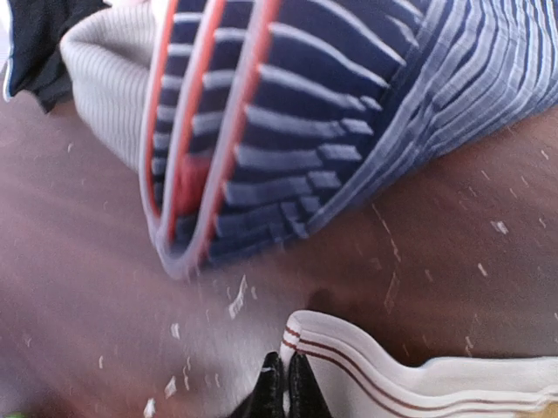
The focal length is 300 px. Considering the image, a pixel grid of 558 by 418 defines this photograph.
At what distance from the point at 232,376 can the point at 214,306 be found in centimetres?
3.1

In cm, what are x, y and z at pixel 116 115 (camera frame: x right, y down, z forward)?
(-5.3, -2.9, 8.2)

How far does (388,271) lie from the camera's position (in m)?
0.101

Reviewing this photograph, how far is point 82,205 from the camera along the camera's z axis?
139mm

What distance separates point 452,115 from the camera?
7.4 cm

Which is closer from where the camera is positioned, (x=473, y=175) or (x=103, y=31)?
(x=103, y=31)

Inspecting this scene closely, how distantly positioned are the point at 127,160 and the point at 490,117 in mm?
130

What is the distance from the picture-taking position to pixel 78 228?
137 millimetres

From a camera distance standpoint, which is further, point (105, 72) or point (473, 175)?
point (473, 175)

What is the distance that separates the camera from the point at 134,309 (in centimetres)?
12.1

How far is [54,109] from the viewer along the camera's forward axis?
164mm

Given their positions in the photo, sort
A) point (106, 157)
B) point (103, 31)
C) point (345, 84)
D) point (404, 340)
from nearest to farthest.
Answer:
point (345, 84), point (103, 31), point (404, 340), point (106, 157)

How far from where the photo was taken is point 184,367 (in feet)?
0.364

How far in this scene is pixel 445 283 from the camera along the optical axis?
0.095 m

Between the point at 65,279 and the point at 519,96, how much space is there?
0.226 m

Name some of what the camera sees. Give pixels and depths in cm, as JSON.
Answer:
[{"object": "white waistband", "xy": [391, 374], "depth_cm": 9.0}]

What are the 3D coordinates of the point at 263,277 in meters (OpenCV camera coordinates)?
(-0.007, 0.027, 0.110)

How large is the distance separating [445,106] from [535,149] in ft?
0.218
